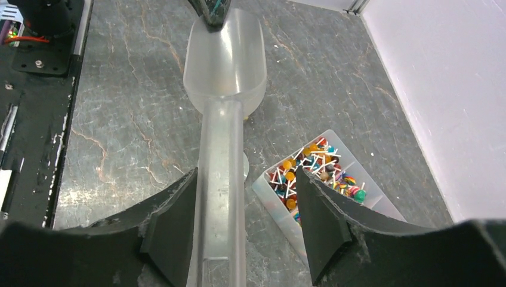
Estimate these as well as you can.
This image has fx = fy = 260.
Before grasping the translucent scoop at 225,69, does the gripper need to go left? Yep.
In the direction the gripper is pointing, how far off is the translucent scoop at 225,69? Approximately 8.5 cm.
